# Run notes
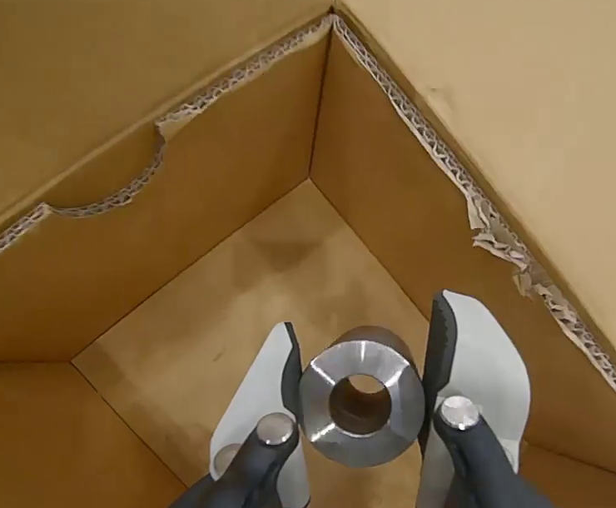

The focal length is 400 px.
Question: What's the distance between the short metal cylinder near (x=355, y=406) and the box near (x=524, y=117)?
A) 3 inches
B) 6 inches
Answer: B) 6 inches

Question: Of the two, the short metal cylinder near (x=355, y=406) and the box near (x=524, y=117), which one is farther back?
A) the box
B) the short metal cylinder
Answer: A) the box

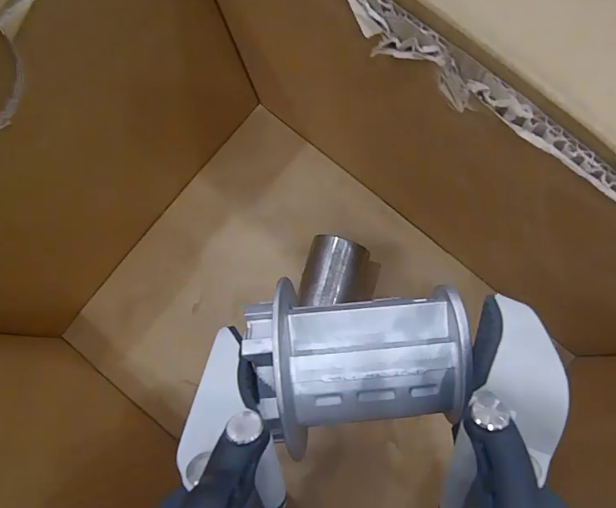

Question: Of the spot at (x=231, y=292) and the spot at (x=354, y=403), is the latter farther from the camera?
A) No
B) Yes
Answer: A) No

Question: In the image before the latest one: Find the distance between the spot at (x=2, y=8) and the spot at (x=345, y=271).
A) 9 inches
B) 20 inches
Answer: A) 9 inches

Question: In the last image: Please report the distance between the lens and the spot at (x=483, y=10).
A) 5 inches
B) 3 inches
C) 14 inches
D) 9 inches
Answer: A) 5 inches

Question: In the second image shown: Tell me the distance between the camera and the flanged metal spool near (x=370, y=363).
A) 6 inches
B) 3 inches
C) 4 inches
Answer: C) 4 inches

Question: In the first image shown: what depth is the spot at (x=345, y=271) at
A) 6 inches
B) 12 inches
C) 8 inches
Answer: B) 12 inches

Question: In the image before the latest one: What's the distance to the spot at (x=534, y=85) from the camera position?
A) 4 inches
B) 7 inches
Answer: B) 7 inches

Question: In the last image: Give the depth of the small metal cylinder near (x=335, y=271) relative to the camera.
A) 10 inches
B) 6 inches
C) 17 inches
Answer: A) 10 inches

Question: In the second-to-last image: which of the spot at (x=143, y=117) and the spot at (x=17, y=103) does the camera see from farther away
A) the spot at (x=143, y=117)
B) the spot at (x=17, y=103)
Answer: A) the spot at (x=143, y=117)

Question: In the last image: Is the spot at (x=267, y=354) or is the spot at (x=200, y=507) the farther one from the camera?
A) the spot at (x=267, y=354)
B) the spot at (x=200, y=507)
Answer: A) the spot at (x=267, y=354)

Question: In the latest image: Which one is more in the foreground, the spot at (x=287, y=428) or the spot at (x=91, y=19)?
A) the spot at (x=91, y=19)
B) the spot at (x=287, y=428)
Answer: B) the spot at (x=287, y=428)

